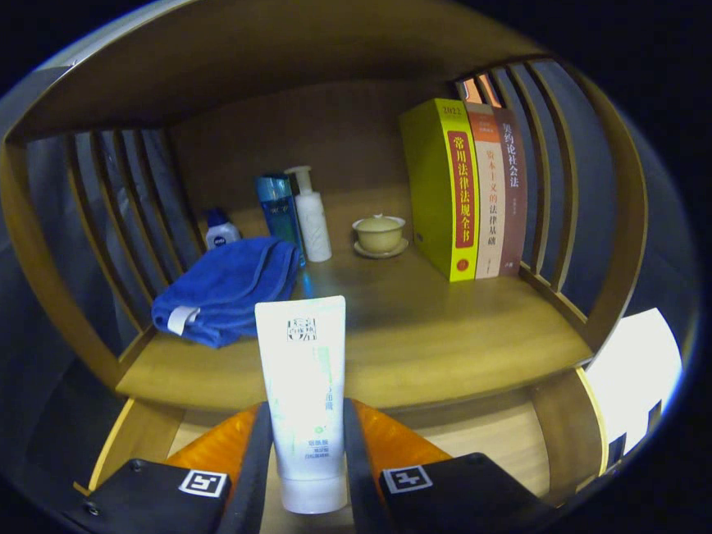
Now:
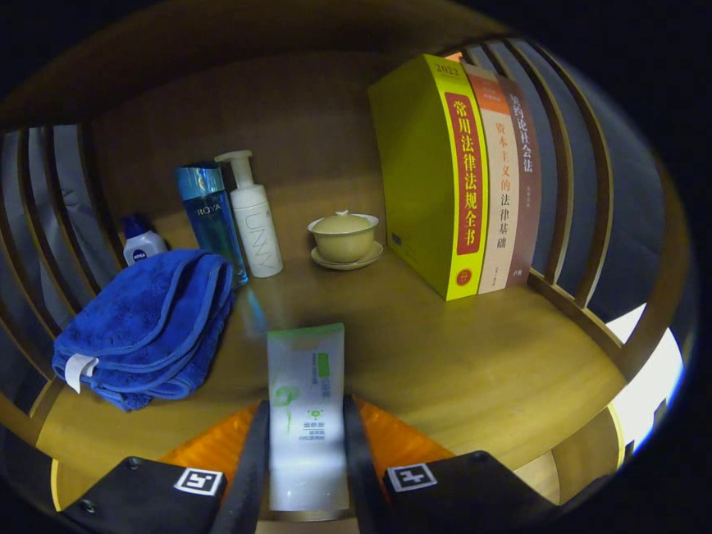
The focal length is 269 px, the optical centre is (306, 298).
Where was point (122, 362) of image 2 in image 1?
[224, 308]
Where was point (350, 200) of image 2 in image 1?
[385, 205]
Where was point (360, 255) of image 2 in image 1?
[391, 247]
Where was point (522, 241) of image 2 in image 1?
[511, 240]
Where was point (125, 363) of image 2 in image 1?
[226, 309]
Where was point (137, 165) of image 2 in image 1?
[215, 169]
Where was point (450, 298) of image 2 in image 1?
[453, 280]
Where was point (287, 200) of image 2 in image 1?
[337, 204]
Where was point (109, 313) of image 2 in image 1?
[213, 275]
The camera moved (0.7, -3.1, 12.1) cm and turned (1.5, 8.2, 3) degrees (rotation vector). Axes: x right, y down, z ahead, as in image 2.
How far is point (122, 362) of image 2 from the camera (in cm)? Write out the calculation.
In image 1: (224, 308)
Lens distortion: too large to triangulate
Depth by eye ≈ 17.6 cm
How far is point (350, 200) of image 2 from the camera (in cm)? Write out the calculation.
In image 1: (385, 205)
Lens distortion: too large to triangulate
Depth by eye ≈ 36.7 cm
